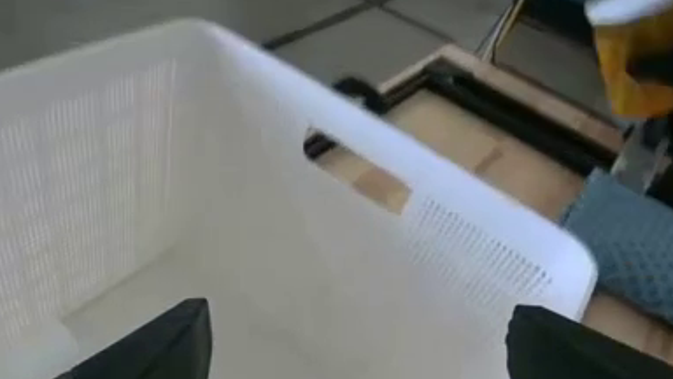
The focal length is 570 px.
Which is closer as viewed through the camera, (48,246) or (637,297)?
(48,246)

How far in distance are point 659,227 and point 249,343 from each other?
477 mm

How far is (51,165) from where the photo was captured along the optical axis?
0.327 metres

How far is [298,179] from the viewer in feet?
1.246

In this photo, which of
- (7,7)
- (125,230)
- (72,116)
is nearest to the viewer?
(72,116)

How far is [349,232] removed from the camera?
1.232 feet

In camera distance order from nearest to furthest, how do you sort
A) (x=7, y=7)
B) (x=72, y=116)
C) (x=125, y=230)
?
(x=72, y=116), (x=125, y=230), (x=7, y=7)

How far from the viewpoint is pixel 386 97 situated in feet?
2.470

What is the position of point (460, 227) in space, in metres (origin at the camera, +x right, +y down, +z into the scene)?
(0.070, 0.022, 0.328)

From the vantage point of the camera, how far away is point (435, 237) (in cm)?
34.0

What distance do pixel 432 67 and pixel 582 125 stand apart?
0.228 m

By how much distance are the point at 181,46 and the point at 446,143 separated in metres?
0.445

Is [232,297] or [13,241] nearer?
[13,241]

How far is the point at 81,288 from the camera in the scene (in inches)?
15.81

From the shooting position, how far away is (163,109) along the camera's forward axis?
0.381m

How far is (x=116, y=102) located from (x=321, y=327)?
0.716 ft

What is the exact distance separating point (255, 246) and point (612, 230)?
406 mm

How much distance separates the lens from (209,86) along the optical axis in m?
0.382

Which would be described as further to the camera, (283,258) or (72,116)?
(283,258)

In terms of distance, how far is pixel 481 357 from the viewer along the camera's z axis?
35.4 cm

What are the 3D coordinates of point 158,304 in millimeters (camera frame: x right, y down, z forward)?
(-141, 91, 438)

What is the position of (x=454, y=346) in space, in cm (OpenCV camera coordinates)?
(7.6, 10.2, 36.5)

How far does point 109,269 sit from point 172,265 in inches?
2.37
